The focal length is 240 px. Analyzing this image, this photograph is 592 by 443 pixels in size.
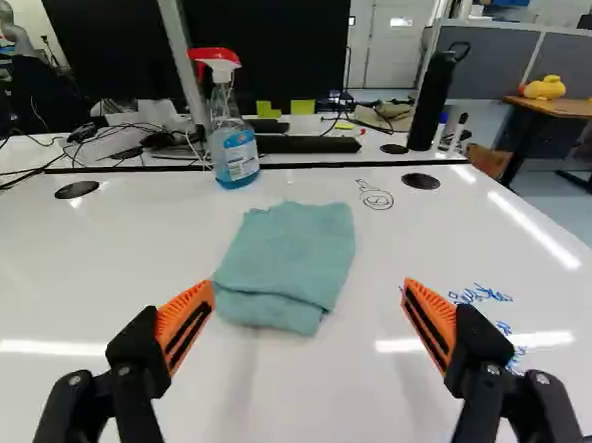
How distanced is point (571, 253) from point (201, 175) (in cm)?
75.8

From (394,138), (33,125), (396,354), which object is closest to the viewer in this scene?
(396,354)

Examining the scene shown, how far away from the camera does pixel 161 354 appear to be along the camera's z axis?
0.385 ft

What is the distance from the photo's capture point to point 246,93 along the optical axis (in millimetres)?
691

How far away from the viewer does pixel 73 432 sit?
0.273 ft

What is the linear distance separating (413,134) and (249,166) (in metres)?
0.521

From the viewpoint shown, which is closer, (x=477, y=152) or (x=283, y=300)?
(x=283, y=300)

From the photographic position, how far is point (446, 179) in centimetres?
59.7

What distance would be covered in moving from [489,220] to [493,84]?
2113mm

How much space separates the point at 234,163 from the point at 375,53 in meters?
5.653

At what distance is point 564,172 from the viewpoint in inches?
90.16

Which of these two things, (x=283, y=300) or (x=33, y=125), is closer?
(x=283, y=300)

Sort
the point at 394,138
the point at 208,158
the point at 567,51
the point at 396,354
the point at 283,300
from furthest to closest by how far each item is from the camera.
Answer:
1. the point at 567,51
2. the point at 394,138
3. the point at 208,158
4. the point at 283,300
5. the point at 396,354

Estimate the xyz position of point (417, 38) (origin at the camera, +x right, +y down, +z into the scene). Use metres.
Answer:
(2.353, -3.551, 4.659)

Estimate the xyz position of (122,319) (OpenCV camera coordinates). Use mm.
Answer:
(-202, 115, 280)

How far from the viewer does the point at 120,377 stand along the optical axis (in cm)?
10.1

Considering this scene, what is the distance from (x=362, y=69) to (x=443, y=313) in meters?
6.055

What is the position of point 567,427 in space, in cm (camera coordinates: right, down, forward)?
(9.8, 7.4, 7.3)

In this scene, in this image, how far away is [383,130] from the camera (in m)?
0.928

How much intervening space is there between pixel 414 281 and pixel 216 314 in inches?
9.03

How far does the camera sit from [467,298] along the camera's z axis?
30.1cm

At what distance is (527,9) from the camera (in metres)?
4.331

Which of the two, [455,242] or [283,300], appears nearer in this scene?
[283,300]
